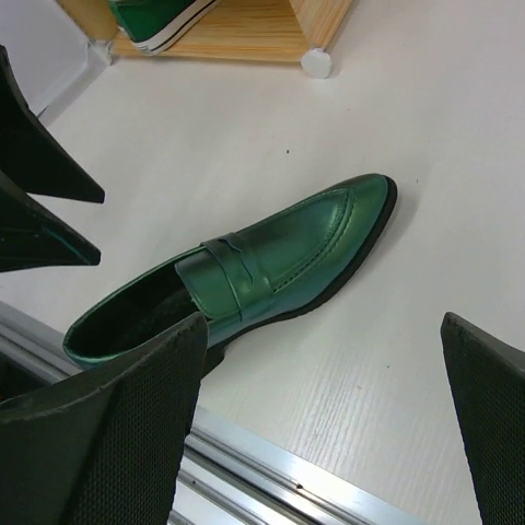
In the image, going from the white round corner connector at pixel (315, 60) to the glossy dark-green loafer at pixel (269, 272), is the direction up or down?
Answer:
down
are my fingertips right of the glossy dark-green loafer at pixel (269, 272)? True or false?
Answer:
True.
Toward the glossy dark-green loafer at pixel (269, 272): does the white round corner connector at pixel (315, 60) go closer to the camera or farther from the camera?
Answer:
closer
